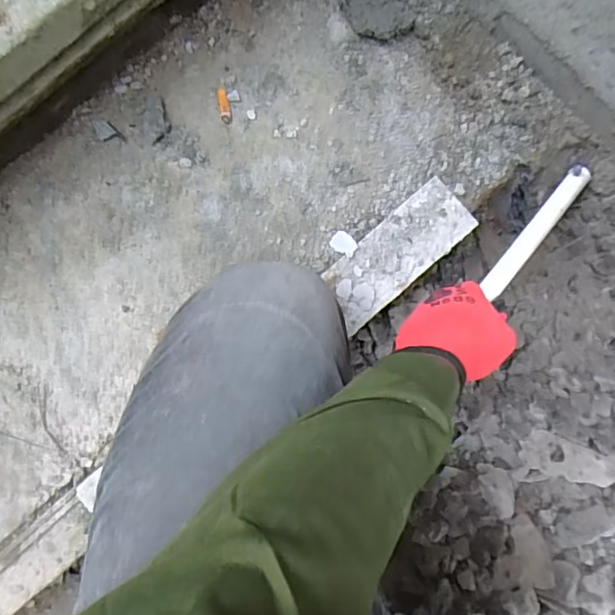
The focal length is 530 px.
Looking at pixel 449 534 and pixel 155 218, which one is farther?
pixel 449 534

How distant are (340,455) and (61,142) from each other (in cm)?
44.8

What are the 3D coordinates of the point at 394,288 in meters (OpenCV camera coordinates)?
(0.082, -0.018, 0.495)

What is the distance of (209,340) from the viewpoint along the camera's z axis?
348 millimetres

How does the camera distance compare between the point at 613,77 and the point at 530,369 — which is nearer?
the point at 613,77

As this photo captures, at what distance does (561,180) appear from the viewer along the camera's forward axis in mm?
546

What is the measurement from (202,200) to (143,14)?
17.2 centimetres

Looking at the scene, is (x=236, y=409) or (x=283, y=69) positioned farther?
(x=283, y=69)

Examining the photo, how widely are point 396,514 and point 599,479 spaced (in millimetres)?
411

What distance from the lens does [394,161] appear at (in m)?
0.503

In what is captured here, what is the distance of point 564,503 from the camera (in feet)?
1.949

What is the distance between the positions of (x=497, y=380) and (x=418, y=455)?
0.343 metres

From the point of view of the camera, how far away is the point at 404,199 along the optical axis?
1.632ft

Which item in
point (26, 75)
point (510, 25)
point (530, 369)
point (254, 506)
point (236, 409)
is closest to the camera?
point (254, 506)

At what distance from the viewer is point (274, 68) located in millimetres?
530

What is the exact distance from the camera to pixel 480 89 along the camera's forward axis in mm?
514

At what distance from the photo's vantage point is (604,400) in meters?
0.591

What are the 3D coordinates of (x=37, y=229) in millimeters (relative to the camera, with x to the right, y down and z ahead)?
(-271, -78, 527)

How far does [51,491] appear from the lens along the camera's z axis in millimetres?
499

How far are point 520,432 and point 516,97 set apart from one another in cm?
36.1

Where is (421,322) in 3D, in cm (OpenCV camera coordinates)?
(9.8, 1.3, 45.5)

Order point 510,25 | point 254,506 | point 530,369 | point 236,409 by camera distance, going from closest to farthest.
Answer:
point 254,506, point 236,409, point 510,25, point 530,369

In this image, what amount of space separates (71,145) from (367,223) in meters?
0.310
